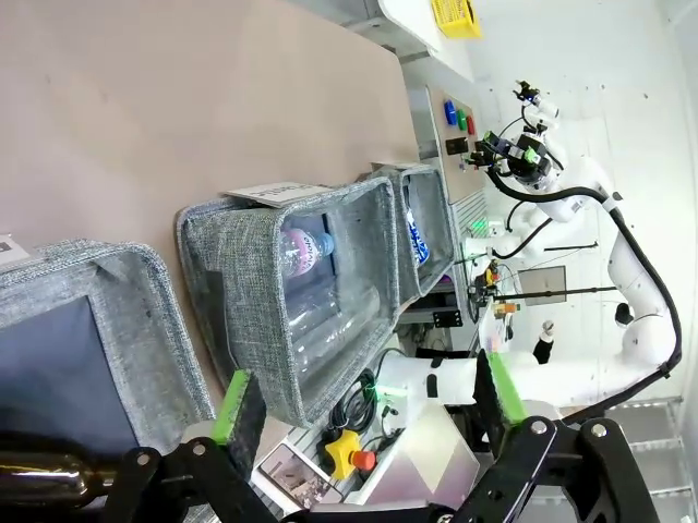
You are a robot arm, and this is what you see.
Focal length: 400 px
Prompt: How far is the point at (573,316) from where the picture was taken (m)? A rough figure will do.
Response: 3.15 metres

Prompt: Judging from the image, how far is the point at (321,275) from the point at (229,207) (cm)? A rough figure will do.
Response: 18 centimetres

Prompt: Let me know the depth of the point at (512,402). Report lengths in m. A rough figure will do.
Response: 0.11 metres

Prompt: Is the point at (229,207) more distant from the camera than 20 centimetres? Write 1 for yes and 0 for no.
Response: 1

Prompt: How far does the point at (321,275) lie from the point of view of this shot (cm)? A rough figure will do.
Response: 54 centimetres

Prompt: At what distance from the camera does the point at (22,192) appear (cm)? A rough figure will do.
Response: 22 centimetres

